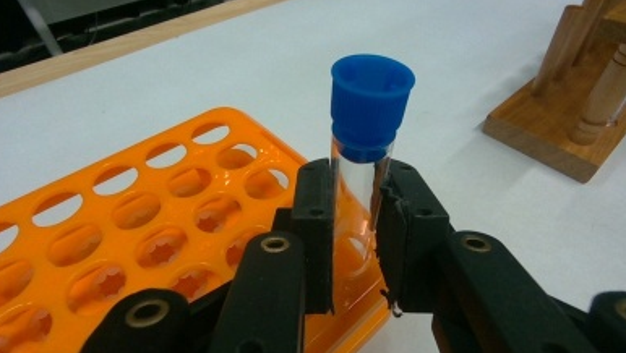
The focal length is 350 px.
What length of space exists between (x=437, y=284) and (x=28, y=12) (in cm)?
167.0

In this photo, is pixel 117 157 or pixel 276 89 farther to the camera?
pixel 276 89

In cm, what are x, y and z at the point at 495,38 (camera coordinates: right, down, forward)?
(17.4, -13.2, 33.0)

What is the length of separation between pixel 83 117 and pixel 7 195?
0.250 ft

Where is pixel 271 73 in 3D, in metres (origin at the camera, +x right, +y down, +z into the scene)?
(-0.035, -0.086, 0.295)

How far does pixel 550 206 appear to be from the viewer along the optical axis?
0.188 meters

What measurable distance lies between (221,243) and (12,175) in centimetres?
18.4

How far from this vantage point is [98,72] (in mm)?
307

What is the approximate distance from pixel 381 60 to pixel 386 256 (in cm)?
4.7

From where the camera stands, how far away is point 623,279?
0.158 meters

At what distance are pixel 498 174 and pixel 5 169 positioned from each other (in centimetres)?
30.6

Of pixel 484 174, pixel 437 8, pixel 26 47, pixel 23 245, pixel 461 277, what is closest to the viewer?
pixel 461 277

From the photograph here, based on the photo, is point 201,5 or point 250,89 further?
point 201,5

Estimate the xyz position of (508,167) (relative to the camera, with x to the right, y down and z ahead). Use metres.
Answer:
(0.119, -0.005, 0.210)

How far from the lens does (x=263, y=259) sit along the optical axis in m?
0.067

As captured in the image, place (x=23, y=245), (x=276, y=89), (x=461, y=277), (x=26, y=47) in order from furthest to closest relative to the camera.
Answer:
(x=26, y=47), (x=276, y=89), (x=23, y=245), (x=461, y=277)

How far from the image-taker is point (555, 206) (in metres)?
0.188

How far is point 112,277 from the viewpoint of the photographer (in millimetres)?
120

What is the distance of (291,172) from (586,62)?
0.850 ft

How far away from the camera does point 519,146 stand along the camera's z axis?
21.7 cm

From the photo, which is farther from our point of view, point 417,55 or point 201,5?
point 201,5

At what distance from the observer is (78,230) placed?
13.1 centimetres

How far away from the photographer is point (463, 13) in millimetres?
369
